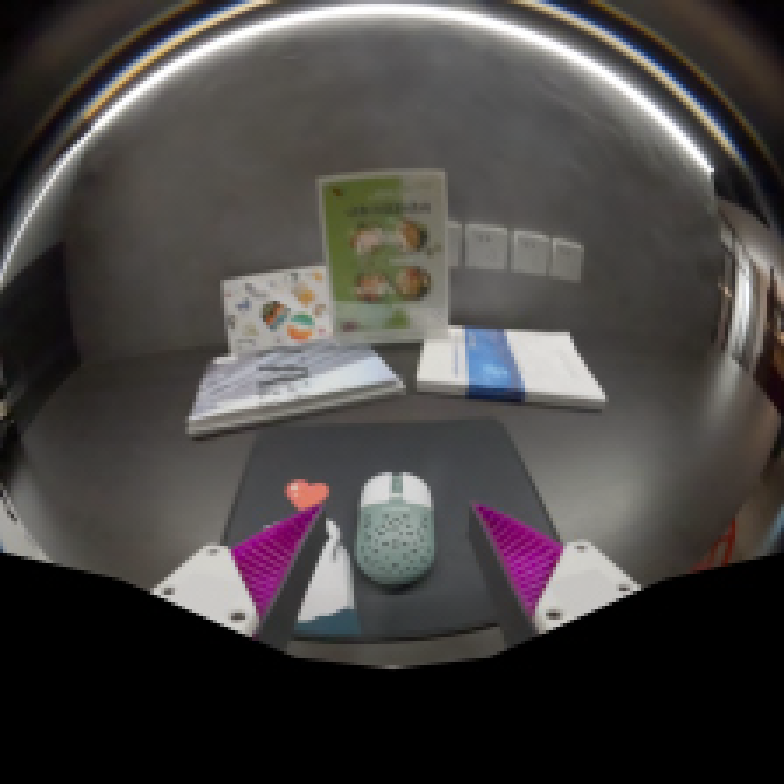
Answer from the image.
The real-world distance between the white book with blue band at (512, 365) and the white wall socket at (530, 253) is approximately 284 mm.
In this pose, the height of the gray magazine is 26 mm.
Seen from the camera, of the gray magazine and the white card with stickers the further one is the white card with stickers.
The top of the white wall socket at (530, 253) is 235 mm above the table.
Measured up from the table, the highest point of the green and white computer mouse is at 40 mm.
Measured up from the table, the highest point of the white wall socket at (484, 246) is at 234 mm.
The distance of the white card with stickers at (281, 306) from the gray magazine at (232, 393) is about 218 mm.
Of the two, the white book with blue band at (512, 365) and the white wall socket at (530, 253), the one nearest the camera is the white book with blue band.
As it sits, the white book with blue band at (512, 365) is 35 mm tall.
